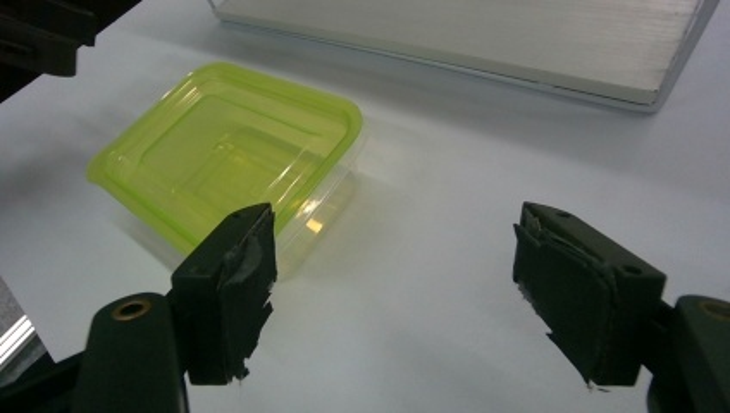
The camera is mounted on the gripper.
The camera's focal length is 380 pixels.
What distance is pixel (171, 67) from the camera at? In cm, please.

37.0 centimeters

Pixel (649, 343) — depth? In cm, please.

6.7 centimeters

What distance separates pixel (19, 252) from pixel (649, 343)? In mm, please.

374 millimeters

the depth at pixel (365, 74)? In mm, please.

289 millimeters

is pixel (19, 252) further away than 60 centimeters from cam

No

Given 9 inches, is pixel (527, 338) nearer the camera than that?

Yes

